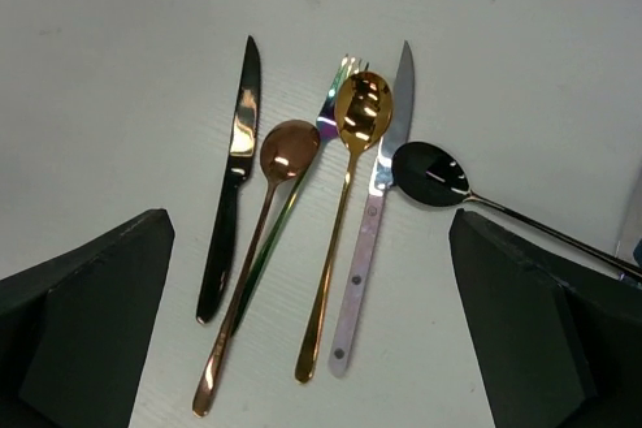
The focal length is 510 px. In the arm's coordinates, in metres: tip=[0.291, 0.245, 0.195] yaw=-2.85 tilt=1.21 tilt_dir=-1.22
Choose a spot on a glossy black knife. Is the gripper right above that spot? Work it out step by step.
Glossy black knife: pixel (231, 181)
Going straight down, the gripper lands at: (358, 285)
Gap right in the picture ≈ -0.088 m
Gap up in the picture ≈ 0.073 m
Picture right, in the arm's axes = (cos(yaw), sin(yaw)) = (cos(-2.85), sin(-2.85)) = (-0.958, -0.287)
Picture up, in the arm's axes = (-sin(yaw), cos(yaw)) = (0.287, -0.958)
Move = gap right * picture right + gap up * picture up = -0.088 * (-0.958, -0.287) + 0.073 * (0.287, -0.958) = (0.105, -0.045) m
New position = tip + move = (0.291, 0.245) + (0.105, -0.045) = (0.396, 0.200) m
Distance to move = sqrt(0.105^2 + (-0.045)^2) = 0.114 m
Lined up (within 0.02 m)? 0.114 >= 0.02, so no
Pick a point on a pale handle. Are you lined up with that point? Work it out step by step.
Pale handle: pixel (371, 230)
Going straight down, the gripper lands at: (358, 285)
Gap right in the picture ≈ 0.009 m
Gap up in the picture ≈ 0.035 m
Picture right, in the arm's axes = (cos(yaw), sin(yaw)) = (cos(-2.85), sin(-2.85)) = (-0.958, -0.287)
Picture up, in the arm's axes = (-sin(yaw), cos(yaw)) = (0.287, -0.958)
Move = gap right * picture right + gap up * picture up = 0.009 * (-0.958, -0.287) + 0.035 * (0.287, -0.958) = (0.001, -0.036) m
New position = tip + move = (0.291, 0.245) + (0.001, -0.036) = (0.292, 0.209) m
Distance to move = sqrt(0.001^2 + (-0.036)^2) = 0.036 m
Lined up (within 0.02 m)? 0.036 >= 0.02, so no
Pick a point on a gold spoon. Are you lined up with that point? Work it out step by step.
Gold spoon: pixel (343, 191)
Going straight down, the gripper lands at: (358, 285)
Gap right in the picture ≈ -0.009 m
Gap up in the picture ≈ 0.062 m
Picture right, in the arm's axes = (cos(yaw), sin(yaw)) = (cos(-2.85), sin(-2.85)) = (-0.958, -0.287)
Picture up, in the arm's axes = (-sin(yaw), cos(yaw)) = (0.287, -0.958)
Move = gap right * picture right + gap up * picture up = -0.009 * (-0.958, -0.287) + 0.062 * (0.287, -0.958) = (0.026, -0.057) m
New position = tip + move = (0.291, 0.245) + (0.026, -0.057) = (0.317, 0.188) m
Distance to move = sqrt(0.026^2 + (-0.057)^2) = 0.063 m
Lined up (within 0.02 m)? 0.063 >= 0.02, so no
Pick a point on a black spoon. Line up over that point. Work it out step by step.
Black spoon: pixel (430, 173)
Going straight down, the gripper lands at: (358, 285)
Gap right in the picture ≈ 0.050 m
Gap up in the picture ≈ 0.069 m
Picture right, in the arm's axes = (cos(yaw), sin(yaw)) = (cos(-2.85), sin(-2.85)) = (-0.958, -0.287)
Picture up, in the arm's axes = (-sin(yaw), cos(yaw)) = (0.287, -0.958)
Move = gap right * picture right + gap up * picture up = 0.050 * (-0.958, -0.287) + 0.069 * (0.287, -0.958) = (-0.028, -0.080) m
New position = tip + move = (0.291, 0.245) + (-0.028, -0.080) = (0.263, 0.165) m
Distance to move = sqrt((-0.028)^2 + (-0.080)^2) = 0.085 m
Lined up before the move (within 0.02 m)? 0.085 >= 0.02, so no
